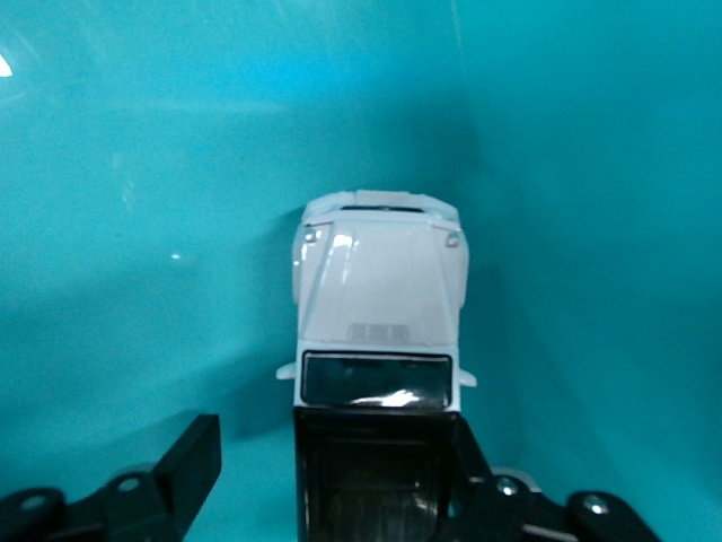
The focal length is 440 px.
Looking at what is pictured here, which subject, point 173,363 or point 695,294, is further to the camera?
point 173,363

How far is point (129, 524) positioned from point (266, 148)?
10.7cm

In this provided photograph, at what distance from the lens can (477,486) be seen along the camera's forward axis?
0.373 ft

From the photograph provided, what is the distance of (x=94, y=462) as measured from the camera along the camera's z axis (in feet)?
0.500

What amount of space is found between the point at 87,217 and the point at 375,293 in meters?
0.089

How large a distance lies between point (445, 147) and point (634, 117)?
6.5 cm

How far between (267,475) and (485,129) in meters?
0.157

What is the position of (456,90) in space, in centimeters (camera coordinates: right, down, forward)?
(3.3, -6.4, 15.3)

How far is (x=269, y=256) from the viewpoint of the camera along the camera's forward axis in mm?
151

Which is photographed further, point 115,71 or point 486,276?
point 486,276

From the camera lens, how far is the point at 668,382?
12.1cm

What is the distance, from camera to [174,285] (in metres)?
0.144

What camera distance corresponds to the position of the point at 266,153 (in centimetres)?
14.0

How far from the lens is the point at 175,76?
4.97 inches

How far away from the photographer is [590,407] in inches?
5.98

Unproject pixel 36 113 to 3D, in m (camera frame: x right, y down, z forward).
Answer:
(-0.090, -0.044, 0.119)

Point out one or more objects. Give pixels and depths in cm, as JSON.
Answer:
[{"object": "white jeep toy", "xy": [378, 294], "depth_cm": 12.1}, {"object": "cyan bin", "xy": [124, 169], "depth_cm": 12.9}]

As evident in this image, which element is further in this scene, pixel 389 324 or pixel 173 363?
pixel 173 363
